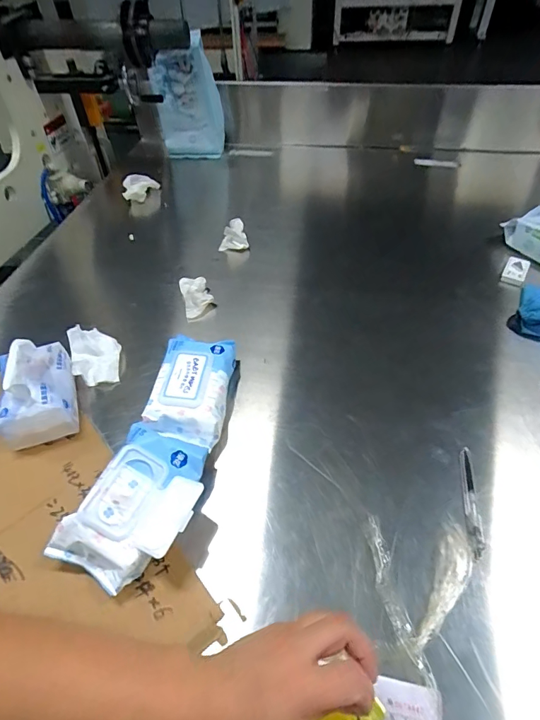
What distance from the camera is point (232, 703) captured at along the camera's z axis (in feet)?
0.89

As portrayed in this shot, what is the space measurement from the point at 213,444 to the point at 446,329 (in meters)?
0.46

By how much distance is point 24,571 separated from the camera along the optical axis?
0.46 m

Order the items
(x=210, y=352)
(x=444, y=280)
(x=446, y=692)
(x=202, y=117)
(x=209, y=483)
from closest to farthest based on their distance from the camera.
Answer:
(x=446, y=692) → (x=209, y=483) → (x=210, y=352) → (x=444, y=280) → (x=202, y=117)

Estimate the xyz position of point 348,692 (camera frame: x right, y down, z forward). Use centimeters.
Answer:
(5.2, 22.0, 26.7)

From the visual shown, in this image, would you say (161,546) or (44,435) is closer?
(161,546)

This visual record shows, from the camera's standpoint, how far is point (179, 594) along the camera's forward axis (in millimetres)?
448

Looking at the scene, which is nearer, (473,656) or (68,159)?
(473,656)

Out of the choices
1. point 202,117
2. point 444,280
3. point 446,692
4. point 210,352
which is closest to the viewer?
point 446,692

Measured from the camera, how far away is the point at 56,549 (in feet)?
1.48

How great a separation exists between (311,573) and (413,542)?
0.13 m

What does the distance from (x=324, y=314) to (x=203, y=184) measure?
67.7cm

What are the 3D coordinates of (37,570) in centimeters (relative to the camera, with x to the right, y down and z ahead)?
(-26.6, 24.0, 46.1)

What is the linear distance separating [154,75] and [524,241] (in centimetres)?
94.3

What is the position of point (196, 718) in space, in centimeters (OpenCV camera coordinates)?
(-5.0, 24.2, 27.2)

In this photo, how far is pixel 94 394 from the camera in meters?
0.64

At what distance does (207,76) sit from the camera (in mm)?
1021

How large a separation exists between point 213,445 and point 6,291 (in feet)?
1.90

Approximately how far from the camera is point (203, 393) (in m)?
0.56

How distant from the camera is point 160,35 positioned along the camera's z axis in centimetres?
83.1

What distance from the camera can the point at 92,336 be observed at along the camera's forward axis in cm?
70.3

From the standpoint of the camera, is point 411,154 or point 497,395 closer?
point 497,395

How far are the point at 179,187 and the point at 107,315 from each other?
515mm
